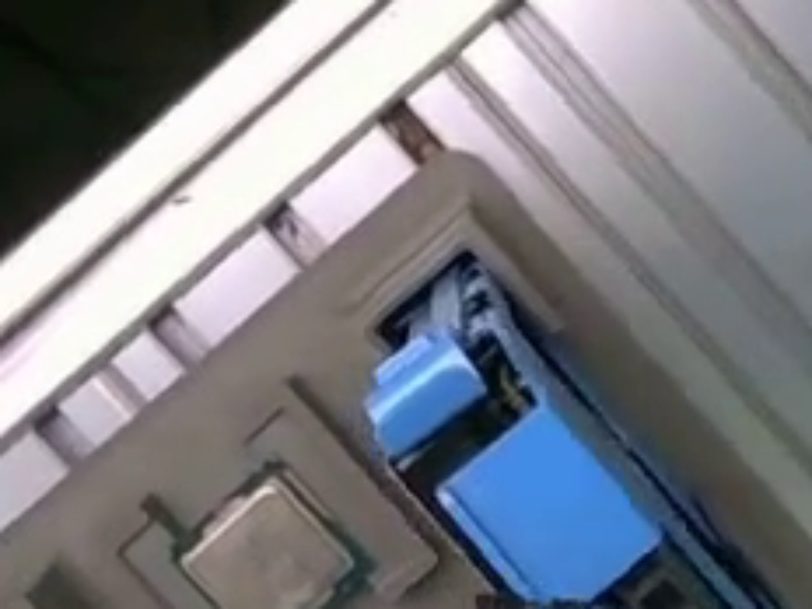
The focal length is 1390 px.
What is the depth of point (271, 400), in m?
0.337
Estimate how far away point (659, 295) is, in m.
0.356
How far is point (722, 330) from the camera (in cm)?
35.5
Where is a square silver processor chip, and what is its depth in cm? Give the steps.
Pixel: (264, 558)
Endpoints: (221, 607), (316, 519)
Size in the image = √((316 − 221)² + (607 − 519)²) = 129 px
Physical size ≈ 3.2 cm
Depth = focal length × physical size ÷ size in the image = 1390 × 3.2 ÷ 129 = 34.5 cm
